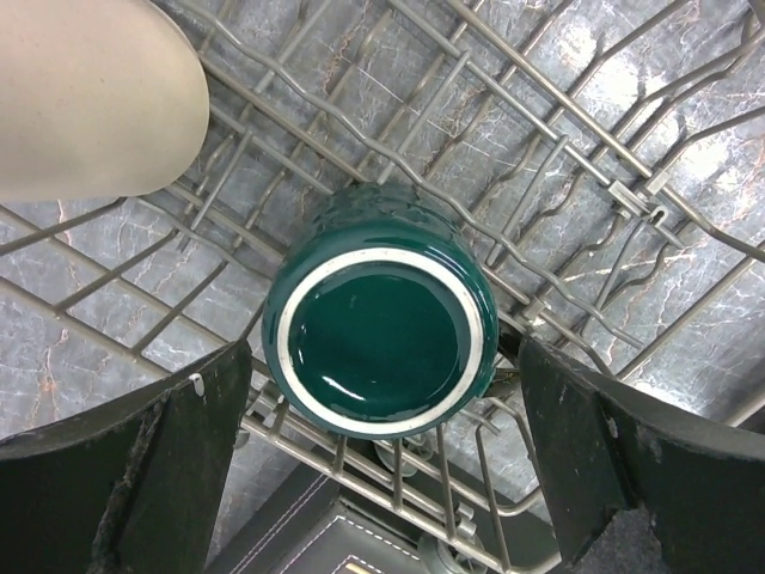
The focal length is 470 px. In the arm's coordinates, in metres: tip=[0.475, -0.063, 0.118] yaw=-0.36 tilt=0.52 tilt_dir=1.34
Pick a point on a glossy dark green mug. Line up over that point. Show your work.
Glossy dark green mug: at (380, 311)
Spot straight below the gripper: (387, 330)
Gap right in the image ≈ -0.002 m
Gap up in the image ≈ 0.007 m
Image right, in the arm's axes = (cos(yaw), sin(yaw)) = (cos(-0.36), sin(-0.36)) = (0.936, -0.352)
Image up, in the arm's axes = (-sin(yaw), cos(yaw)) = (0.352, 0.936)
Move = gap right × image right + gap up × image up = -0.002 × (0.936, -0.352) + 0.007 × (0.352, 0.936) = (0.001, 0.007) m
Target = tip + move = (0.475, -0.063) + (0.001, 0.007) = (0.476, -0.056) m
Distance to move = √(0.001² + 0.007²) = 0.007 m
Lined up to begin with (within 0.02 m)? 0.007 < 0.02, so yes
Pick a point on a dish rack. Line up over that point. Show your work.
Dish rack: at (514, 142)
Spot straight below the gripper: (387, 330)
Gap right in the image ≈ 0.054 m
Gap up in the image ≈ 0.056 m
Image right, in the arm's axes = (cos(yaw), sin(yaw)) = (cos(-0.36), sin(-0.36)) = (0.936, -0.352)
Image up, in the arm's axes = (-sin(yaw), cos(yaw)) = (0.352, 0.936)
Move = gap right × image right + gap up × image up = 0.054 × (0.936, -0.352) + 0.056 × (0.352, 0.936) = (0.070, 0.033) m
Target = tip + move = (0.475, -0.063) + (0.070, 0.033) = (0.545, -0.030) m
Distance to move = √(0.070² + 0.033²) = 0.077 m
Lined up to begin with (within 0.02 m)? 0.077 ≥ 0.02, so no
